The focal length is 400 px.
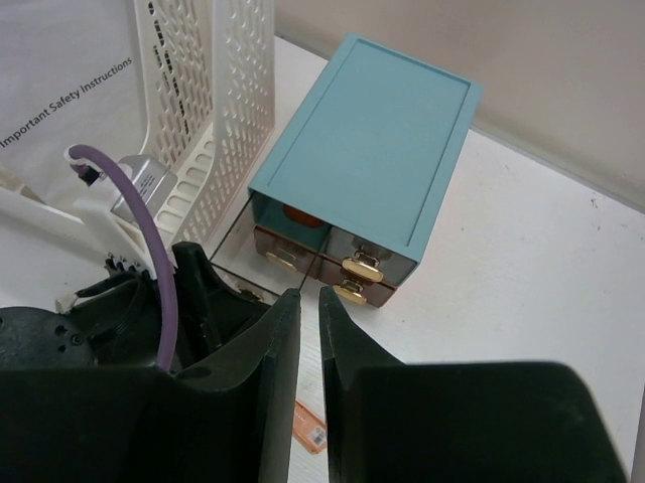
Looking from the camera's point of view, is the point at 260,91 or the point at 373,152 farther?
the point at 260,91

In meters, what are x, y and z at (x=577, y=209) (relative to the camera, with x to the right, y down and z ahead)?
(0.356, -0.049, 0.554)

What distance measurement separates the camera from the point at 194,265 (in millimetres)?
252

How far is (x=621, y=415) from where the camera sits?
1.452 ft

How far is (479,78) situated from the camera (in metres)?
0.553

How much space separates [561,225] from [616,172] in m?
0.123

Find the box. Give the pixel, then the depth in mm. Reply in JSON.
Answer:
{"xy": [373, 141], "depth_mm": 383}

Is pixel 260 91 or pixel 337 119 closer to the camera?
pixel 337 119

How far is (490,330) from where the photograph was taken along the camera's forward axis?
0.468m

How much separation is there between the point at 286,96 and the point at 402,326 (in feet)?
1.214

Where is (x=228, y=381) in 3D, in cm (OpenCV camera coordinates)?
(-1.6, 2.3, 6.6)

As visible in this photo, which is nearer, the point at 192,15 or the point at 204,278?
the point at 204,278

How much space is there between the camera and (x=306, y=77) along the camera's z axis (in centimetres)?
60.7

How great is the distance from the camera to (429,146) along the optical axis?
387 millimetres

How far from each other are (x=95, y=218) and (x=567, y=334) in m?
0.509

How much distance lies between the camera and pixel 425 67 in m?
0.430

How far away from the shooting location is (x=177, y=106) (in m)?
0.447

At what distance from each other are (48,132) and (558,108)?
593 millimetres
